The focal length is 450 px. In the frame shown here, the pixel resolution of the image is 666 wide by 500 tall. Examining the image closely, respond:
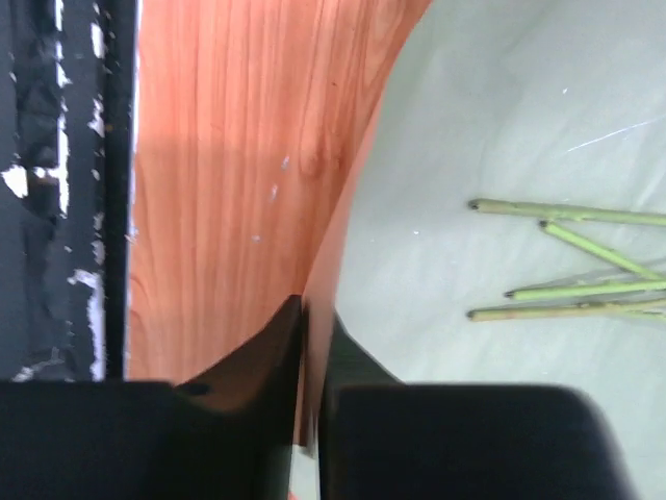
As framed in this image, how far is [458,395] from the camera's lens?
33 mm

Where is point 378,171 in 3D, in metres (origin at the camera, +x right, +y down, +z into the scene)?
(0.017, -0.029, 0.165)

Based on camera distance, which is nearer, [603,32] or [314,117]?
[314,117]

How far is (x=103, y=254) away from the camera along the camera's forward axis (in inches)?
5.22

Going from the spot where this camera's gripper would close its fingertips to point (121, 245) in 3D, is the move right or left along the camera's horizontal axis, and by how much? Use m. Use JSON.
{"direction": "left", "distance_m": 0.056}

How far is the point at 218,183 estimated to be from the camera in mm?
141

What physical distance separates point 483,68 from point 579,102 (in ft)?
0.191

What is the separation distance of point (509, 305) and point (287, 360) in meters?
0.163

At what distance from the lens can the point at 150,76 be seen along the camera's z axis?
12.2 cm

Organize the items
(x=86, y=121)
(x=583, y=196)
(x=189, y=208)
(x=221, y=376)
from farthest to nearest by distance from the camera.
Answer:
(x=583, y=196), (x=189, y=208), (x=86, y=121), (x=221, y=376)

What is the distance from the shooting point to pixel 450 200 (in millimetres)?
184

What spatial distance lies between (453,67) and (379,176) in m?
0.048

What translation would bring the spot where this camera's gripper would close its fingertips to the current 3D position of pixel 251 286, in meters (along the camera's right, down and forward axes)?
(-0.021, -0.006, 0.009)

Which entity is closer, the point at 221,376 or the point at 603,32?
the point at 221,376

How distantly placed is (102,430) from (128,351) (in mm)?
128

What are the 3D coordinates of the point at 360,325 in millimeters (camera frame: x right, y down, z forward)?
(12, 32, 188)

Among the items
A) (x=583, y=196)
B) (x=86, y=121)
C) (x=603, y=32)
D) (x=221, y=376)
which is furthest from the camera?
(x=583, y=196)

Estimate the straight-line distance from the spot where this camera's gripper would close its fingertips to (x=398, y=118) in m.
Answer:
0.074

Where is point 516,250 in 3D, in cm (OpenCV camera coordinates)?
(8.7, 0.0, 21.2)

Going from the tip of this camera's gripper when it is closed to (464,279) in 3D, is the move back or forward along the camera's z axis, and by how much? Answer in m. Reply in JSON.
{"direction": "forward", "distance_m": 0.055}

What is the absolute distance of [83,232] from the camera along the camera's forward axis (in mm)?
128

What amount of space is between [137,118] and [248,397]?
0.093 metres

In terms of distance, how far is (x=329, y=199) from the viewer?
160 mm

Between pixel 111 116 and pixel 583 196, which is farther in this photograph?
pixel 583 196

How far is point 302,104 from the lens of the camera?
0.471 ft

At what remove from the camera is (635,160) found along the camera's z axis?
0.741ft

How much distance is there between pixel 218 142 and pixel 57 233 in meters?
0.053
